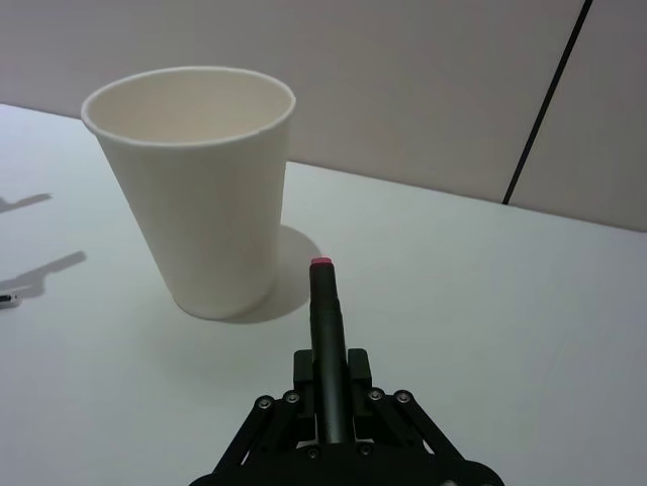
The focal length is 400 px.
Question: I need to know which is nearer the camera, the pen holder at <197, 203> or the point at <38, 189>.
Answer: Looks like the pen holder at <197, 203>.

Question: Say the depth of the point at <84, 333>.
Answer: Approximately 24.8 centimetres.

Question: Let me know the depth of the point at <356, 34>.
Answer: 29.0 centimetres, roughly.

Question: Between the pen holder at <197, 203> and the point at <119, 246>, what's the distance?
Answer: ~15.5 centimetres

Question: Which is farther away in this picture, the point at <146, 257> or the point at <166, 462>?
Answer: That's the point at <146, 257>.

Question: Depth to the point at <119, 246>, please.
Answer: Estimated at 29.8 centimetres.

